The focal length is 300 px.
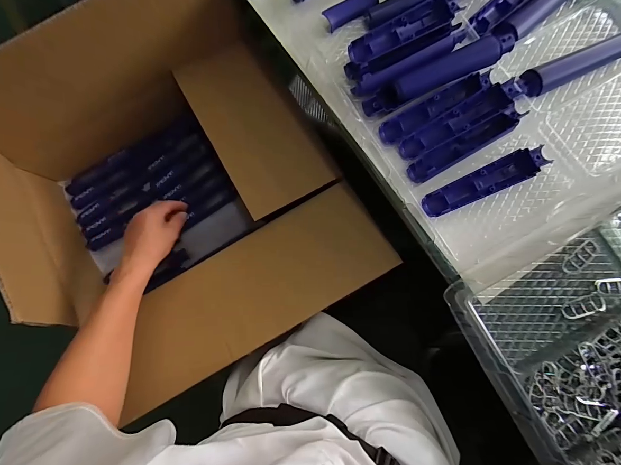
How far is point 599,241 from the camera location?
373 millimetres

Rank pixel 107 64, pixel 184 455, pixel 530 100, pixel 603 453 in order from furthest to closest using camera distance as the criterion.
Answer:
pixel 107 64
pixel 530 100
pixel 603 453
pixel 184 455

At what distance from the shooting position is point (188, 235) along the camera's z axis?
651 mm

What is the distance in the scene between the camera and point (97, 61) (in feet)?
1.66

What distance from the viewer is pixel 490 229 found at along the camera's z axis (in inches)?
15.31

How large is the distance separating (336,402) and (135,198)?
0.59 m

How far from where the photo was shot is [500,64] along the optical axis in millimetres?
428

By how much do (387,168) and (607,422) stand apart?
0.38 meters

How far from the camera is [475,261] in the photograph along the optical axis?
0.37 meters

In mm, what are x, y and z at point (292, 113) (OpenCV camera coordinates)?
(-36, -234, 585)

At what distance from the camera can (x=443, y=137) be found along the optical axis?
40.0 cm

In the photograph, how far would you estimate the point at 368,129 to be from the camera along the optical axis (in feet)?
1.32

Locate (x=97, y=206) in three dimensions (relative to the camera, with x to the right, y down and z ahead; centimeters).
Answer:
(-47.4, -5.8, 66.0)

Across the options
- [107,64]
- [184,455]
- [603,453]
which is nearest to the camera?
[184,455]

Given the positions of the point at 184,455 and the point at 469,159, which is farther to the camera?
the point at 469,159

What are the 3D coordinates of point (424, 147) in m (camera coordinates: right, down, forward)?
(0.154, -0.115, 0.401)

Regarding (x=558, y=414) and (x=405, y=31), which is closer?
(x=558, y=414)

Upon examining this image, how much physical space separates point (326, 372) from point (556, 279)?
1.034 ft

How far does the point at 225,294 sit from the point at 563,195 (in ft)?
1.69

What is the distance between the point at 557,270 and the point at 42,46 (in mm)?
783

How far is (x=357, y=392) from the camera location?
0.38m

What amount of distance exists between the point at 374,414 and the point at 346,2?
0.57m

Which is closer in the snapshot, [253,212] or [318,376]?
[318,376]
